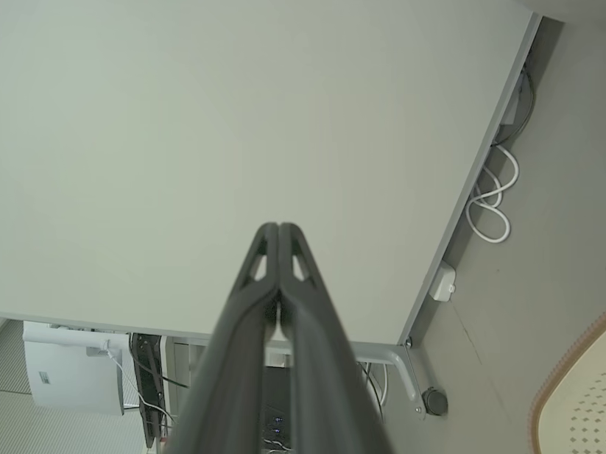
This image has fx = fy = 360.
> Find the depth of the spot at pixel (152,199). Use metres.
0.748
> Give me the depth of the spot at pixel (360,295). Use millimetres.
931
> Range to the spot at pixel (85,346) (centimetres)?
99.7
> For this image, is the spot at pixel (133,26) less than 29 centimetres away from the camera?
No
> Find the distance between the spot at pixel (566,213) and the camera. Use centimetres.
60.8
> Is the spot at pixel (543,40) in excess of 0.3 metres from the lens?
Yes
